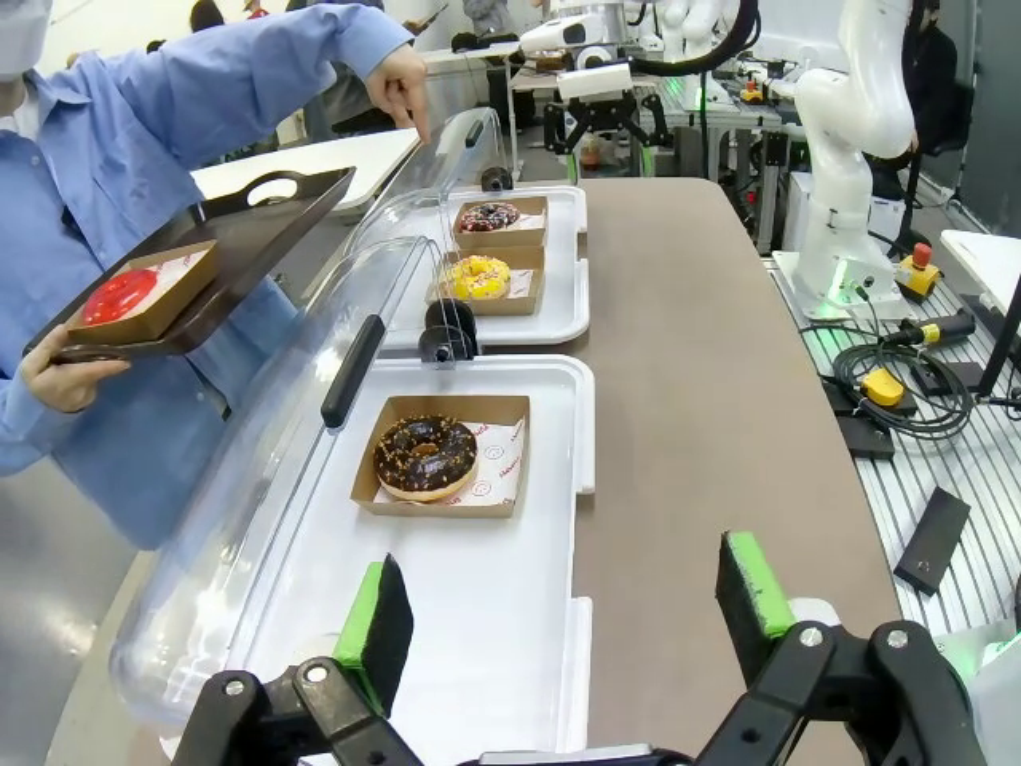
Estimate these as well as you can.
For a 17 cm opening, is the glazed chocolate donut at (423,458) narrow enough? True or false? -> True.
